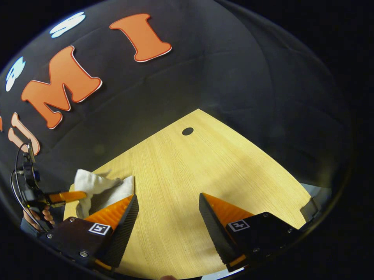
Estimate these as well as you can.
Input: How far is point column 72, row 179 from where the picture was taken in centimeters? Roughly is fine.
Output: I'd estimate 54 cm.
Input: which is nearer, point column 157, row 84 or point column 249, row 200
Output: Point column 249, row 200 is closer to the camera.
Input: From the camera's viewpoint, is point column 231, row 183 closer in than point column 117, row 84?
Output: Yes.
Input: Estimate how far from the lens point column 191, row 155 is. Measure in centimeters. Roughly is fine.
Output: Roughly 44 cm.
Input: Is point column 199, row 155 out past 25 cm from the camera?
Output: Yes.
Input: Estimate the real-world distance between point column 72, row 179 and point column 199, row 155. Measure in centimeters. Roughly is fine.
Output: I'd say 86 cm.
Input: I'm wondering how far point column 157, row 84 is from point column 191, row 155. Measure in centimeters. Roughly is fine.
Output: Straight line: 36 cm.
